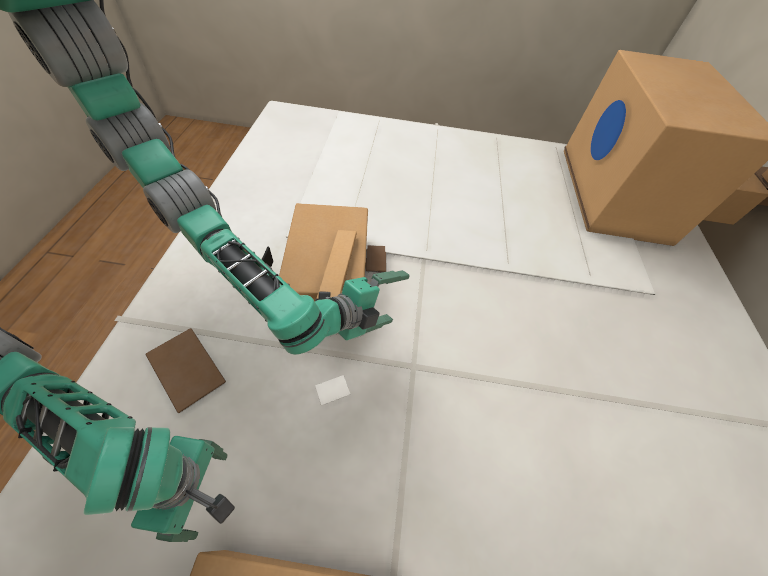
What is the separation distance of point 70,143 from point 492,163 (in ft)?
7.529

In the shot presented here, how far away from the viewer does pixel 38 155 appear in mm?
1809

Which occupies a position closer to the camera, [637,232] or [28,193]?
[637,232]

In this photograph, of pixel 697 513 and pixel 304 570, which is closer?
pixel 304 570

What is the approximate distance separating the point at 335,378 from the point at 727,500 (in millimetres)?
868

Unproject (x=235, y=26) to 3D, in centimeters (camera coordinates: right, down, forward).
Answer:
(-90.5, -159.3, 212.8)

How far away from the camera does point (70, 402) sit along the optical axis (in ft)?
1.515

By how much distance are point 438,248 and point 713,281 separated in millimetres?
870

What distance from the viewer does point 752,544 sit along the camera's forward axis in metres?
0.687

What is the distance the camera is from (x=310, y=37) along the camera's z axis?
2119mm

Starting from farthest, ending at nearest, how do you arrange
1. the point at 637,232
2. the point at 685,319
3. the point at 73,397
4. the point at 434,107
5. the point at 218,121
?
the point at 218,121 → the point at 434,107 → the point at 637,232 → the point at 685,319 → the point at 73,397

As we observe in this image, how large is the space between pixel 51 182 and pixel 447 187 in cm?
214.3

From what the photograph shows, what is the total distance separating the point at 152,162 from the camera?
67.0 cm

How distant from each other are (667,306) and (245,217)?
1299 mm

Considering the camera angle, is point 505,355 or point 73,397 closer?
point 73,397

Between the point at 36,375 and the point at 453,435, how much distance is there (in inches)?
28.63

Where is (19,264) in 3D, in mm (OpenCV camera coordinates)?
(-1866, -120, 1788)

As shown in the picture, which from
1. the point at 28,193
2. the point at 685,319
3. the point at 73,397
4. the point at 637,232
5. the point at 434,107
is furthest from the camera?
the point at 434,107

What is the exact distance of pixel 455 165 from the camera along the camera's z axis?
133.6 cm

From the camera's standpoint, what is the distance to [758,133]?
88.2 centimetres

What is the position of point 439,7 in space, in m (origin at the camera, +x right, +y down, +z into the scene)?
(0.304, -1.539, 1.916)

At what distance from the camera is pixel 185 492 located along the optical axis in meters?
0.458

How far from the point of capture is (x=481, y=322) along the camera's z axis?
94.1 centimetres
